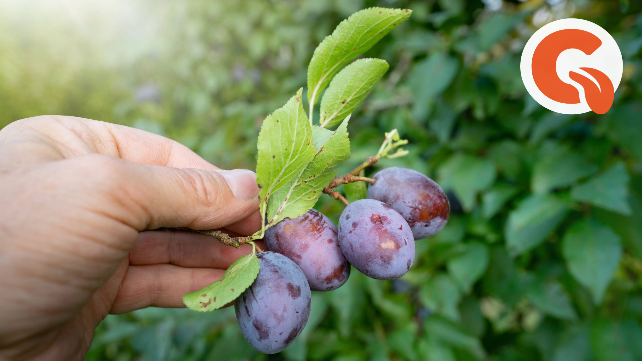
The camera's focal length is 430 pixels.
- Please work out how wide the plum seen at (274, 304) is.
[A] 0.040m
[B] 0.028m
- [B]
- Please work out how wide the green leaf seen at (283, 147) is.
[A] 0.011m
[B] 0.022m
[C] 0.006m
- [B]
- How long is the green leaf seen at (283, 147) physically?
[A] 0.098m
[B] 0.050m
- [B]
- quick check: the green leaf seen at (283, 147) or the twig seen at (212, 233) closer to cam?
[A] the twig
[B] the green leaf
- [B]
